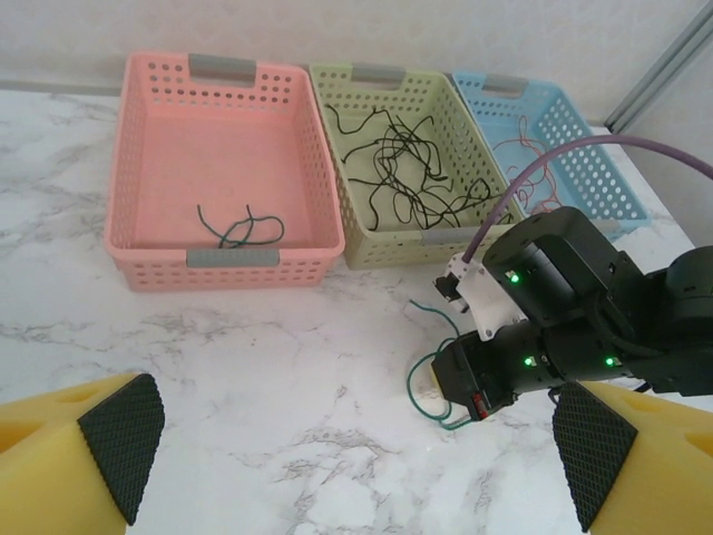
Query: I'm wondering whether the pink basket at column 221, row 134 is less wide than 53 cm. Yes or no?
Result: Yes.
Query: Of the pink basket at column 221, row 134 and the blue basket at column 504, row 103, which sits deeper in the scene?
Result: blue basket
